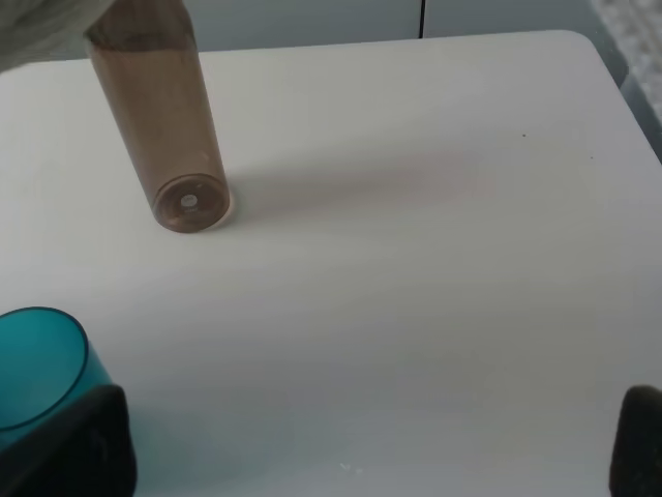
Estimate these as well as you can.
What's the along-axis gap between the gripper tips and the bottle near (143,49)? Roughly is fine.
0.28 meters
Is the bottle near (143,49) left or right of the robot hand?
left
